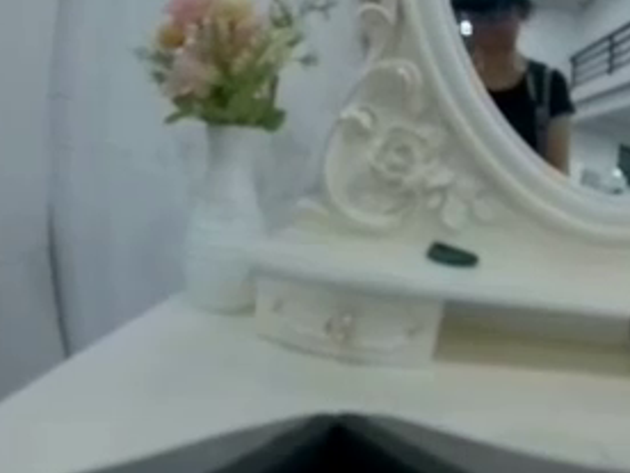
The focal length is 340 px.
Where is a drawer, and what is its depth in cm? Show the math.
Location: (341, 325)
Edge pixels: (255, 308), (438, 339)
Apparent size = √((438 - 255)² + (339 - 308)²) = 186 px
Real size ≈ 16.9 cm
Distance from the camera = focal length · real size / apparent size = 340 · 16.9 / 186 = 30.9 cm
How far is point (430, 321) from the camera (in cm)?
28.8
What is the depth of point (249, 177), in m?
0.357
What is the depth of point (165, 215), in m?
0.484
